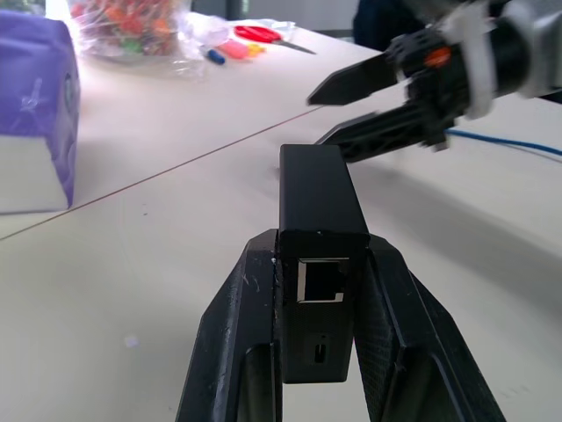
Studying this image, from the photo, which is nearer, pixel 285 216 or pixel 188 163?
pixel 285 216

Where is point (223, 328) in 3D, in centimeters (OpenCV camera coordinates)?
(-1.0, 2.0, 6.2)

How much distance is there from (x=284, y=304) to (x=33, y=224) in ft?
0.618

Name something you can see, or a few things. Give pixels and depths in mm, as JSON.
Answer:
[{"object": "small matte black box", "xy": [318, 220], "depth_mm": 78}]

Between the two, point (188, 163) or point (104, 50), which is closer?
point (188, 163)

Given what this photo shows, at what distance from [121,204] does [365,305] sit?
7.76 inches

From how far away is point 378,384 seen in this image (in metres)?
0.068

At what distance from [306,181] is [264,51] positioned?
1.806 ft

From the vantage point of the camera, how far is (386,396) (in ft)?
0.214

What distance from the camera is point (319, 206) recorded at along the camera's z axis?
0.270 ft

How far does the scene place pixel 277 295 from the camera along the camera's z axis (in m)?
0.068

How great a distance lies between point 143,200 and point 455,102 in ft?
0.668

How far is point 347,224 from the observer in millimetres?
76

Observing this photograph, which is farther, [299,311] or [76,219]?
[76,219]

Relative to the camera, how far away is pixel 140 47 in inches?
16.31

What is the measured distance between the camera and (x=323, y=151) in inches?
4.32

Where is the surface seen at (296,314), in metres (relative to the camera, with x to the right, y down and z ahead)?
(0.004, 0.024, 0.082)

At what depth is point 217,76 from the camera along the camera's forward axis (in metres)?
0.431
